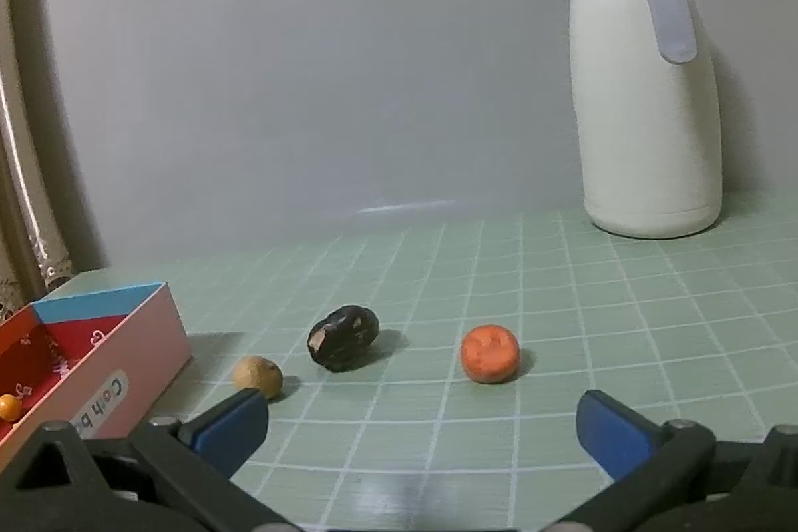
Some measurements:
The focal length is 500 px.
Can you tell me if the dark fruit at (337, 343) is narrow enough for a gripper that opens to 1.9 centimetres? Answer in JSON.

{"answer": false}

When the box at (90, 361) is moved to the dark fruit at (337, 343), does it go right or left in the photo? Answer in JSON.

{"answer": "right"}

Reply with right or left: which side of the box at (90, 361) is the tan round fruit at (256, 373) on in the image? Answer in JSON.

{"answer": "right"}

